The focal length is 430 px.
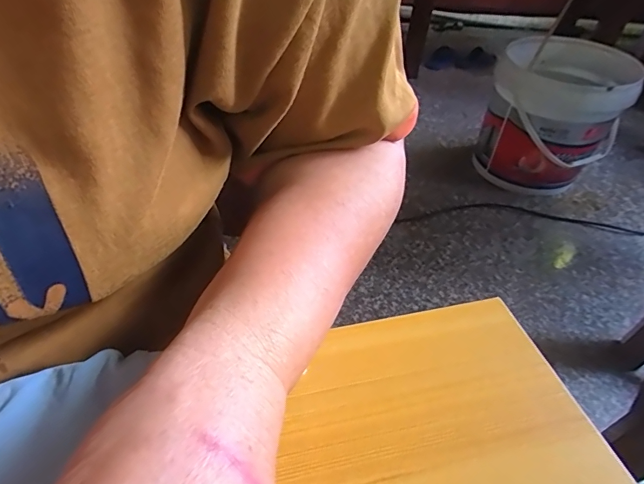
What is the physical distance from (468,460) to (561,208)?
1.19 metres

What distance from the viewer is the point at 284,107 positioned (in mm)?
183

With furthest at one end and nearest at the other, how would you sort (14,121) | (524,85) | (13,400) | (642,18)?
(642,18), (524,85), (13,400), (14,121)

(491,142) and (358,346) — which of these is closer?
(358,346)

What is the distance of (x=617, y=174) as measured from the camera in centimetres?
133.4

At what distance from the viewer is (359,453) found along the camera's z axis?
0.545 feet

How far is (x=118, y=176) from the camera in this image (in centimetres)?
14.5

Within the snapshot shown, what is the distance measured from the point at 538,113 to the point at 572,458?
108.8 centimetres

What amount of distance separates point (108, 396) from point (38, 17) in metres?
0.14

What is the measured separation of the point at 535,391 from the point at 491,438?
0.104ft

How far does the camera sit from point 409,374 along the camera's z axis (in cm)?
19.5

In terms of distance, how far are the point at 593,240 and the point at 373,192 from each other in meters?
1.10

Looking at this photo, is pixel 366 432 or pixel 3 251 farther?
pixel 366 432

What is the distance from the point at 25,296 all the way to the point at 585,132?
1.20 metres

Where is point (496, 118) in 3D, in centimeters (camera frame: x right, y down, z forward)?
(44.0, -31.4, 117.0)

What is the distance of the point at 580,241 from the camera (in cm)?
112.7

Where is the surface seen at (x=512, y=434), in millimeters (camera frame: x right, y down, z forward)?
(76, 77, 177)

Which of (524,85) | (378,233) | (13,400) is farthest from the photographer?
(524,85)

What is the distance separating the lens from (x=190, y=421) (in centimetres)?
9.7

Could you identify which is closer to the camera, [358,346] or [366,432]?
[366,432]

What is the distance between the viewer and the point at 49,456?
151 mm

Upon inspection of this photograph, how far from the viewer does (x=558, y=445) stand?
0.17m

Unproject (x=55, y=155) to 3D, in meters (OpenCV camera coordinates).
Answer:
(-0.085, -0.027, 0.131)
